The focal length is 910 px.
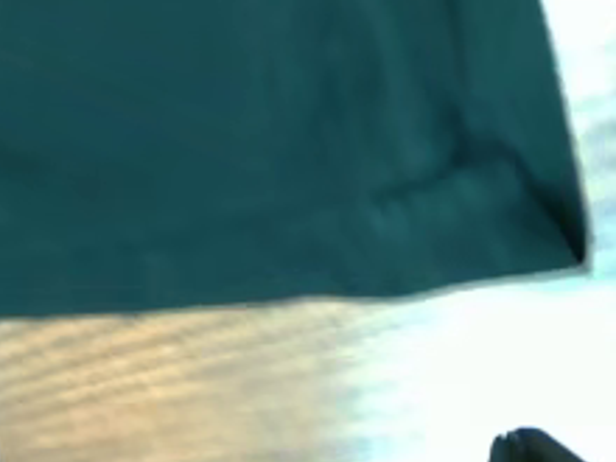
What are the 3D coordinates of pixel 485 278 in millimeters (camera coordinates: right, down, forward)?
(49, 13, 263)

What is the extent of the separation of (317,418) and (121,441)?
78mm

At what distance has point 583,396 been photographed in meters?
0.273

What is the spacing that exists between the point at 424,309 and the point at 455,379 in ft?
0.077

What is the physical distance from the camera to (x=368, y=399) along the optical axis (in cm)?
29.6

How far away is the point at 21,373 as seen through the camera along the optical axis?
0.339 m

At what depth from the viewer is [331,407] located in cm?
30.1

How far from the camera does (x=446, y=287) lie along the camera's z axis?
0.880 feet

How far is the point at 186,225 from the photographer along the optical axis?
29.5 cm

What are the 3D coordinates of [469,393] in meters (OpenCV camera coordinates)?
(0.048, 0.048, 0.284)

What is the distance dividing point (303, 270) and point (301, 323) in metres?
0.020

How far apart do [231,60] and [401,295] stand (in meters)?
0.087

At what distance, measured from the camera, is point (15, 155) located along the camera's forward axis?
309 mm

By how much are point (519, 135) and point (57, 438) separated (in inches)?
8.04

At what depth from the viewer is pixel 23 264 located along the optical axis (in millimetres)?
319

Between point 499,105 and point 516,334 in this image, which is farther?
point 516,334

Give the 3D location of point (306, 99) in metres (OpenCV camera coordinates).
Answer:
(-0.001, -0.039, 0.270)

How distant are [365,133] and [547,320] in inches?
2.93

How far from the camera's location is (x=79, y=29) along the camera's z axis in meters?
0.288
